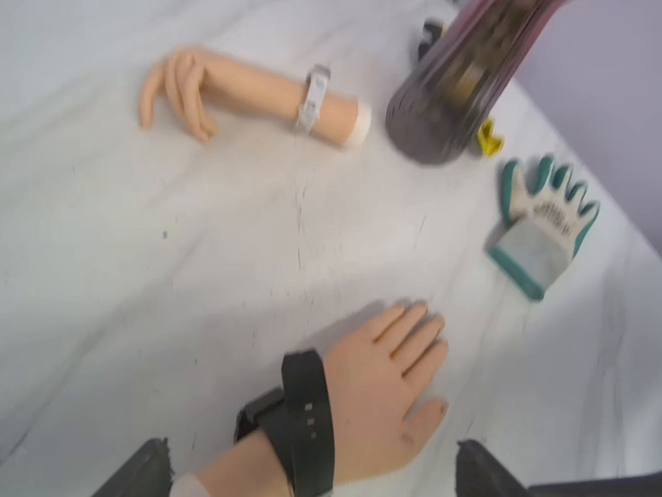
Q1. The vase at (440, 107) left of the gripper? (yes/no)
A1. no

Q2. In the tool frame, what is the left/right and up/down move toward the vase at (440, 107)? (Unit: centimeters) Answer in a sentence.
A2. Aligning the claw with the vase at (440, 107) in the gripper frame takes 13.3cm right and 3.9cm up.

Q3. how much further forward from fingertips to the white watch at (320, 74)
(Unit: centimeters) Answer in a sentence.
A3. In the pointing direction, the distance still to close between the jaws and the white watch at (320, 74) is 30.5cm.

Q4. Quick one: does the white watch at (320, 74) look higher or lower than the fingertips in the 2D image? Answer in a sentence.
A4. The white watch at (320, 74) is higher in the 2D image.

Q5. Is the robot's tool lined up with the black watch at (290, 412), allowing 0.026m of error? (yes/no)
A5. no

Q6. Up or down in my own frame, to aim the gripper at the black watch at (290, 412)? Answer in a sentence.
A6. To aim directly at the black watch at (290, 412), the end effector must shift, in its own frame, down.

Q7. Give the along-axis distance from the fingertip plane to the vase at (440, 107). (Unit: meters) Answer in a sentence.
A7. In the gripper's forward direction, the gap from the tips to the vase at (440, 107) measures 0.355m.

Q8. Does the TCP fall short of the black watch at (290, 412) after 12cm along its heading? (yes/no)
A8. no

